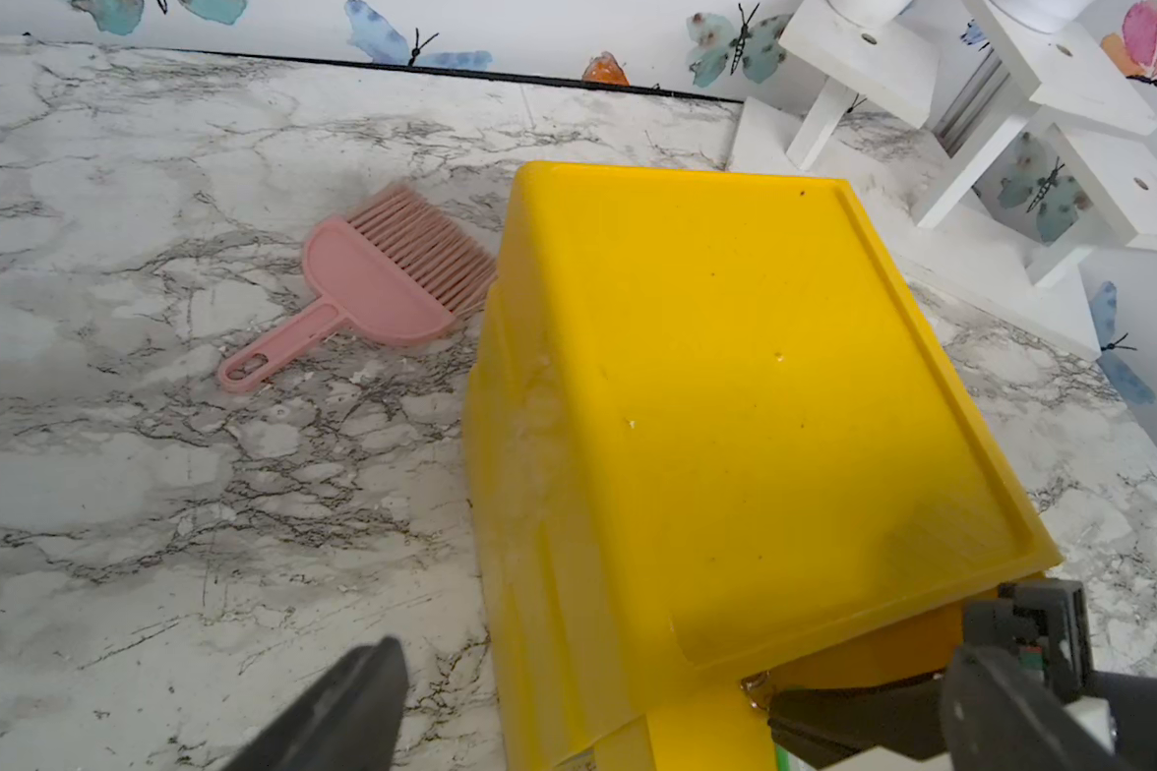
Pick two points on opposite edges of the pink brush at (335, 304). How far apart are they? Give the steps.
Physical size ≈ 18.4 cm
Edges: (219, 366), (467, 234)
Size in pixels = √((467 − 219)² + (366 − 234)²) = 281 px
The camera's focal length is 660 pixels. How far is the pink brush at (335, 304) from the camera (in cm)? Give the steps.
Distance = focal length × physical size / size in pixels = 660 × 18.4 / 281 = 43.2 cm
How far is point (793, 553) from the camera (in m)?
0.22
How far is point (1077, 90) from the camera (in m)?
0.56
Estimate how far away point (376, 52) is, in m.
0.62
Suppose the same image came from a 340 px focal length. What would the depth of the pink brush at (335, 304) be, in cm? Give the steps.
Distance = focal length × physical size / size in pixels = 340 × 18.4 / 281 = 22.3 cm
